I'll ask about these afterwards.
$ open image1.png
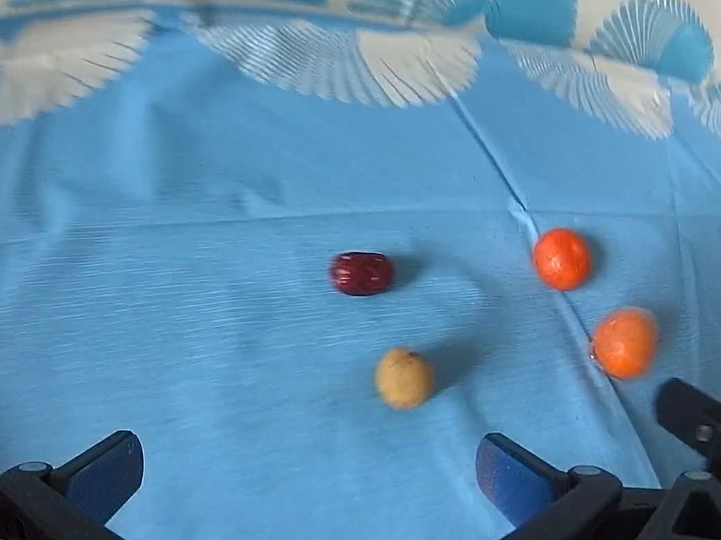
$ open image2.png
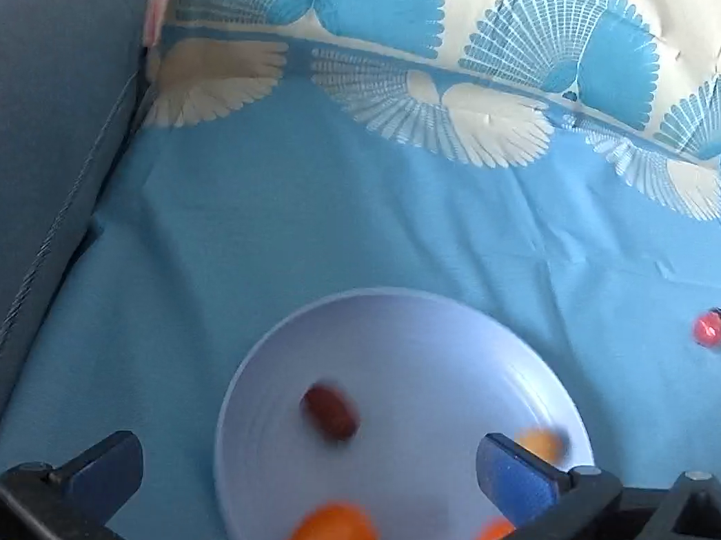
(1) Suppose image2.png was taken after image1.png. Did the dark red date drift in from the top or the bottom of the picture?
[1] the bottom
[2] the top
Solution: [2] the top
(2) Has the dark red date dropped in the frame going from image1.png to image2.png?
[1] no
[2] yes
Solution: [2] yes
